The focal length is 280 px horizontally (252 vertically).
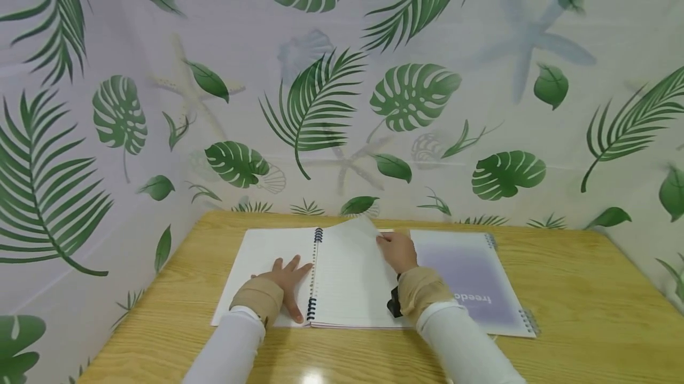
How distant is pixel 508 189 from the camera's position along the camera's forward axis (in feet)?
2.01

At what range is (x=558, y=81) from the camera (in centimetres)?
44.9

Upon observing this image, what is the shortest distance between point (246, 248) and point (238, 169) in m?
0.20

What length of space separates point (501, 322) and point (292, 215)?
51.1 centimetres

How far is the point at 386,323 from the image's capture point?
484 millimetres

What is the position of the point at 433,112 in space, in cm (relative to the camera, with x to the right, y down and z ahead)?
(18.1, -15.8, 49.8)

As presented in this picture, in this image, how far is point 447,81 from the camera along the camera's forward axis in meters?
0.46

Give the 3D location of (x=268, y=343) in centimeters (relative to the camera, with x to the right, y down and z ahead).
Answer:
(-10.9, 28.5, 46.8)

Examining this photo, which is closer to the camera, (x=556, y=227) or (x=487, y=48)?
(x=487, y=48)

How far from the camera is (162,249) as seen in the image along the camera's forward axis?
1.939ft

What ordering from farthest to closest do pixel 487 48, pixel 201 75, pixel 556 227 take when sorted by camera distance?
pixel 556 227 → pixel 201 75 → pixel 487 48

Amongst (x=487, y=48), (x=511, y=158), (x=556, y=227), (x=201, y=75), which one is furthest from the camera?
(x=556, y=227)

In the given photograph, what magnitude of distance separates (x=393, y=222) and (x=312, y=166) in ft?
0.89

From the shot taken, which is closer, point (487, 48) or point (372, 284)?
point (487, 48)

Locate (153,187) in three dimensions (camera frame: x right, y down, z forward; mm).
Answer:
(-342, -7, 526)

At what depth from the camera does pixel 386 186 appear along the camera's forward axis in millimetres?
633

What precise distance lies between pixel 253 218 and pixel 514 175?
0.63m

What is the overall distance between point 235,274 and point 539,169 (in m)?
0.67

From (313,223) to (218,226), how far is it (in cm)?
24.5

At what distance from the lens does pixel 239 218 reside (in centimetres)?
73.4

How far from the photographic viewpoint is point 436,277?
0.42 metres

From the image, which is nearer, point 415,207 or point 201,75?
point 201,75

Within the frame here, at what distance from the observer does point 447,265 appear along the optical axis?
1.920ft
